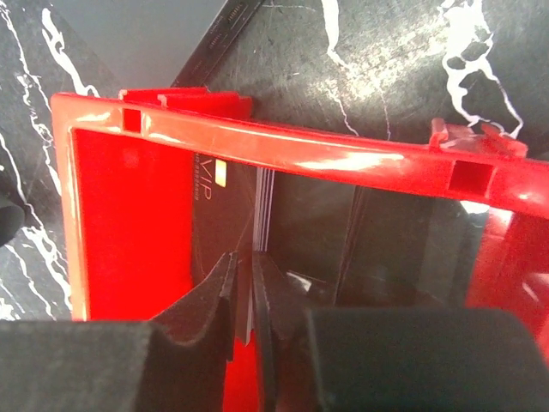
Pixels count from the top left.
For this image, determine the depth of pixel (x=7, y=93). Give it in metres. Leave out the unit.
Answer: 0.232
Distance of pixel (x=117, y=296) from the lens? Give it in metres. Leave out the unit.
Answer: 0.149
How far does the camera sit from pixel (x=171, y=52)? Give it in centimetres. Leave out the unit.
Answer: 15.4
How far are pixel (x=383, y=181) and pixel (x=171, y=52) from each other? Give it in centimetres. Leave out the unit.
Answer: 11.4
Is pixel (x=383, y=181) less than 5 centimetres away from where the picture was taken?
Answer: no
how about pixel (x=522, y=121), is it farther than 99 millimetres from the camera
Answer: yes
